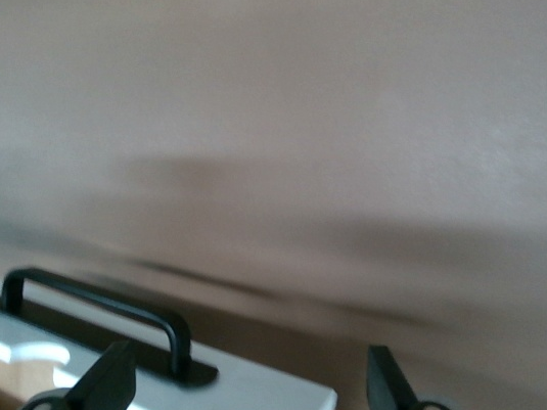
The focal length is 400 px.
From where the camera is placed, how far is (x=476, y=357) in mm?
296

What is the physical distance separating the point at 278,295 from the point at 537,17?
0.979 ft

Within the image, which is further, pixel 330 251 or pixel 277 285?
pixel 277 285

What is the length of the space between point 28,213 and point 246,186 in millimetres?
331

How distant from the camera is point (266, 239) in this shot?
37.3 centimetres

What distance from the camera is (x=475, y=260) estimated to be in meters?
0.295

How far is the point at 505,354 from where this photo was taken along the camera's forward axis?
287mm

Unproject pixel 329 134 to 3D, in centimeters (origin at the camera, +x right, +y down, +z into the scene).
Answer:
(4.9, -6.1, 34.4)

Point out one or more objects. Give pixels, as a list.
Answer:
- handle (104, 310)

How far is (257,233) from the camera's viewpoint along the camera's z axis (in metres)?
0.376

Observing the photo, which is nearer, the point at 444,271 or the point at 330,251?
the point at 444,271

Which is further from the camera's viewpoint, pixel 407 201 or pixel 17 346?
pixel 407 201

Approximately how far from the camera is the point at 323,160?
347mm

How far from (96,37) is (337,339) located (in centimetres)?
42.5

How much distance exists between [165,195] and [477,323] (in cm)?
31.6

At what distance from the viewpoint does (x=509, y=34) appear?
11.17 inches

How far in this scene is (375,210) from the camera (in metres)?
0.328

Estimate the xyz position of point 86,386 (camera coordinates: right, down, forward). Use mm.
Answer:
(-56, 54, 118)
